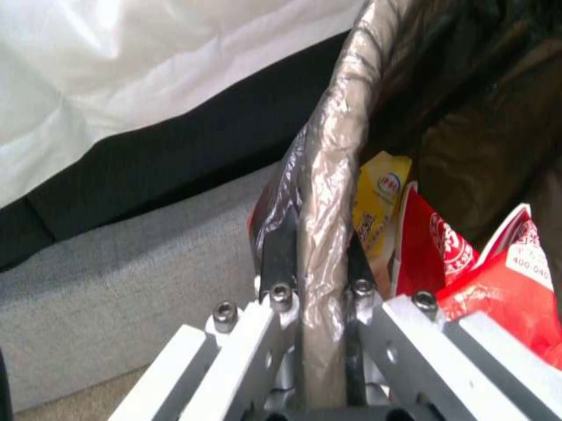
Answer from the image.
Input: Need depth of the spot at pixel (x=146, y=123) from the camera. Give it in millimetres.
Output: Maybe 225 mm.
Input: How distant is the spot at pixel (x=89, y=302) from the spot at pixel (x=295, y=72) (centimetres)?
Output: Close to 29.5 cm.
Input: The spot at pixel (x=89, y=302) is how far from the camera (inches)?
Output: Depth: 12.4 in.
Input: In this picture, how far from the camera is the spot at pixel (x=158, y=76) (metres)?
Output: The camera is 0.201 m from the spot at pixel (x=158, y=76).
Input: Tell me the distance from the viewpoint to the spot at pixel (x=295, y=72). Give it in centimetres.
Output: 29.1 cm from the camera.
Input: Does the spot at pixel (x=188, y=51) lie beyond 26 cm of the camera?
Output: no
